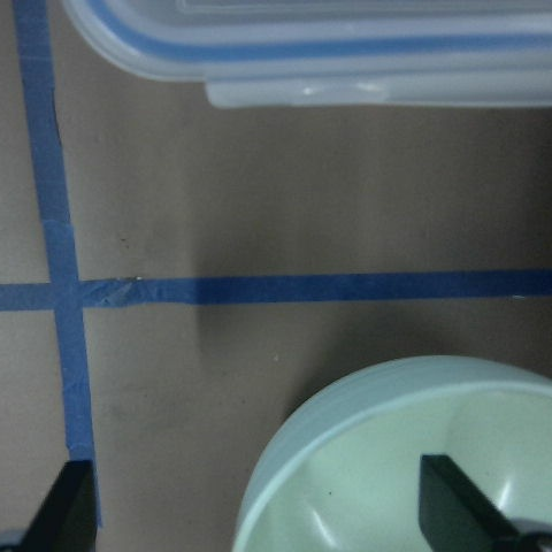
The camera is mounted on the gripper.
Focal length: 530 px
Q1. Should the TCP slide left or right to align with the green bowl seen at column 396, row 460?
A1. right

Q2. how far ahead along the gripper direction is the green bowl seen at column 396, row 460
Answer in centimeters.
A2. 4.2

